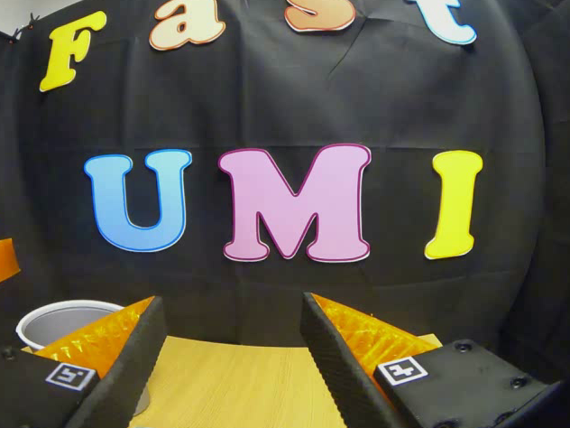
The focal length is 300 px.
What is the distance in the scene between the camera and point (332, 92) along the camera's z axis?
2.049 ft

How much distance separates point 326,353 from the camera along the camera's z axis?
0.11 metres

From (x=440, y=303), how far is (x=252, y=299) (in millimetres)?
531

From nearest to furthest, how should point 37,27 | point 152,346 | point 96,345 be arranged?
point 96,345, point 152,346, point 37,27

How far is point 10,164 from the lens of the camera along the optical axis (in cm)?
66.4

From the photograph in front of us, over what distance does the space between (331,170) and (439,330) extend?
0.65 m

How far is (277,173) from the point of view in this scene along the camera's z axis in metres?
0.66

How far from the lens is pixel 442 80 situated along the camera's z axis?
1.957ft

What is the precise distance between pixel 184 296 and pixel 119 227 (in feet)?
0.93

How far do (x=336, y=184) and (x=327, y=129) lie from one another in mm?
145

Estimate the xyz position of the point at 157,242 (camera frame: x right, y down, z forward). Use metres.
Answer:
(-0.330, 0.092, 0.701)

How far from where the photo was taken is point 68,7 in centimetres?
58.7

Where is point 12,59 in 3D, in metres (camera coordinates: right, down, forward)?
(-1.047, -0.679, 0.577)

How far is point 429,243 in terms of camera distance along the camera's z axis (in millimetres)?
665

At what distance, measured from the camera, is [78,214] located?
0.70 metres

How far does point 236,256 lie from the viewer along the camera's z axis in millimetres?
697

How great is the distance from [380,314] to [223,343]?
447 mm

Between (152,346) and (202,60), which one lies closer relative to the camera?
(152,346)

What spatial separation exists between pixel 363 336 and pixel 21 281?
113.5 centimetres

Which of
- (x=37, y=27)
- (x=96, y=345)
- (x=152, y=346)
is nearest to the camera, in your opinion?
(x=96, y=345)

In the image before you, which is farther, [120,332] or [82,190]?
[82,190]

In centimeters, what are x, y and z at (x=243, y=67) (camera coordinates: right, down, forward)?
(-8.7, -41.0, 62.5)

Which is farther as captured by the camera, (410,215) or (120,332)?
(410,215)
